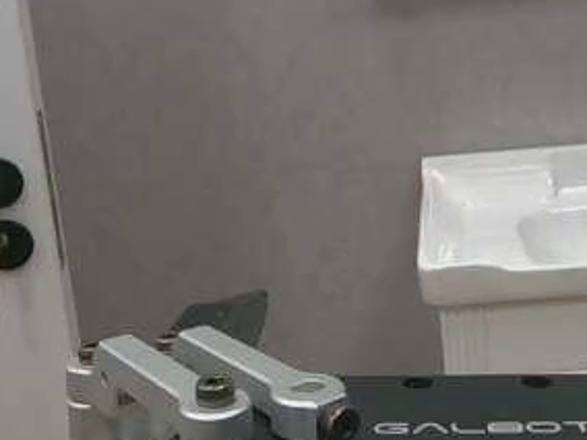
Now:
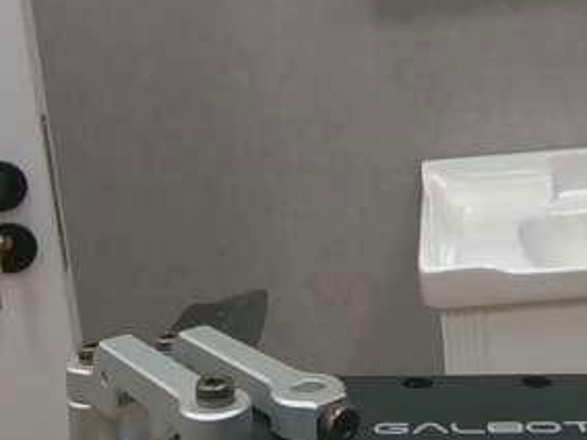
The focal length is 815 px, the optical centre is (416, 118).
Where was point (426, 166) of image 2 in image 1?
[426, 162]
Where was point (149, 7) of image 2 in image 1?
[148, 3]
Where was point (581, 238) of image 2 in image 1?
[582, 235]
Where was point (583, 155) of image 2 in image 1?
[584, 152]
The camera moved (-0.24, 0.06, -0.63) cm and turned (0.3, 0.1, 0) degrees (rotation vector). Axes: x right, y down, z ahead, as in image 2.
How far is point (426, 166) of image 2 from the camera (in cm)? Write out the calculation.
Match in image 1: (426, 162)
Lens distortion: small
Without the rotation = (426, 162) rotated by (-0.3, -0.1, 0) degrees = (425, 166)
Shift in x = 425 - 426 = -1 px, too small to triangulate
Depth: about 135.1 cm
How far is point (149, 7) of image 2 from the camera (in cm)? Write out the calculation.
Match in image 1: (148, 3)
Lens distortion: small
Without the rotation = (148, 3) rotated by (-0.3, -0.1, 0) degrees = (147, 7)
Shift in x = 147 - 149 = -2 px, too small to triangulate
Depth: about 135.0 cm
